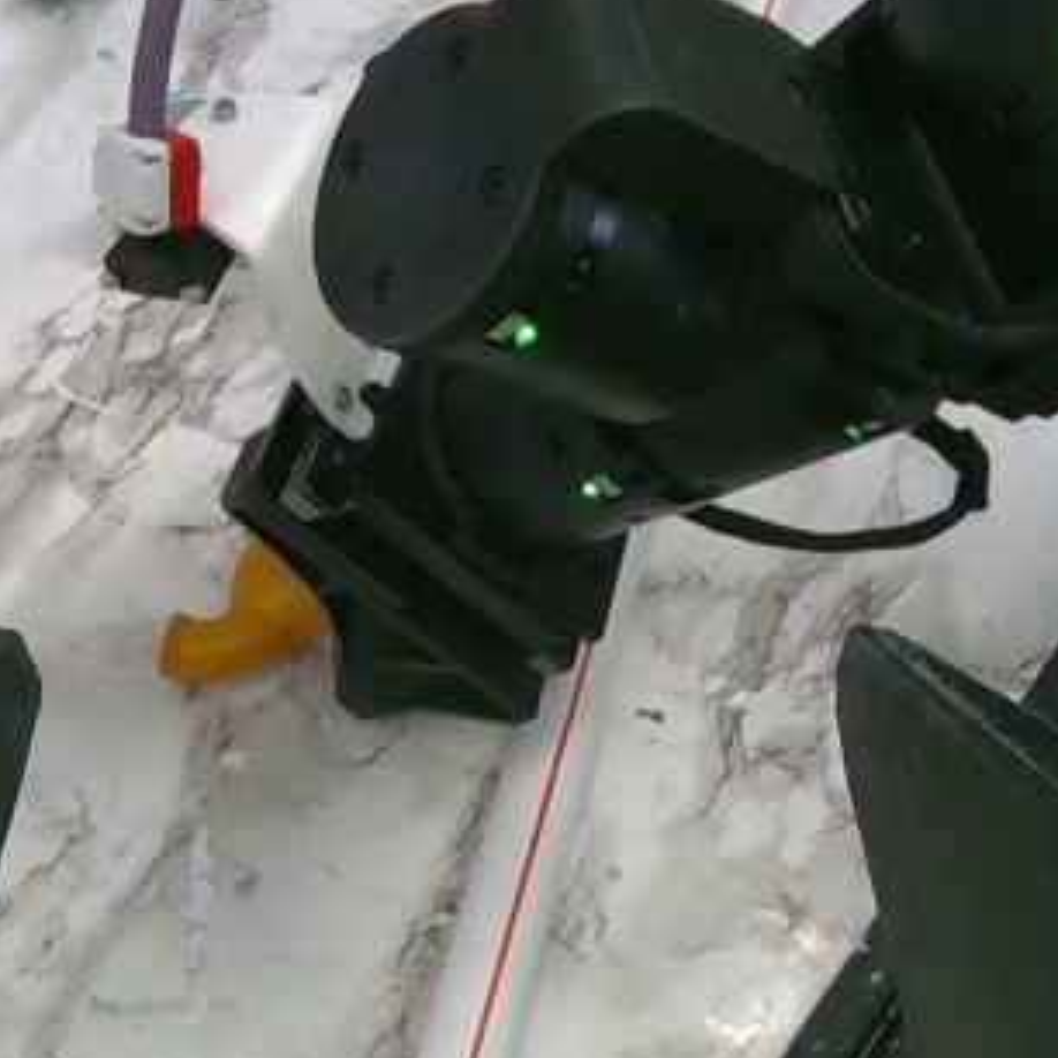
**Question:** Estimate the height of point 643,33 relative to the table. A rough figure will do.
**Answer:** Approx. 0.26 m

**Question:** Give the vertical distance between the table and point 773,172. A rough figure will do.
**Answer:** Approx. 0.25 m

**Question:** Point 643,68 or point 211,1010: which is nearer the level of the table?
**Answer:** Point 211,1010

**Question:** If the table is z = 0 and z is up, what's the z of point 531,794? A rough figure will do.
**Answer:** Approx. 0.02 m

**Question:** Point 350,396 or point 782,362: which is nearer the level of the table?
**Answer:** Point 350,396

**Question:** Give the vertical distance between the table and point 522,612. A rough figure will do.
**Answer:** Approx. 0.11 m

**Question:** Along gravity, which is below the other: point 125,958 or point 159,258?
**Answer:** Point 125,958

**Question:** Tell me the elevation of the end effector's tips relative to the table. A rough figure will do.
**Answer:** Approx. 0.26 m

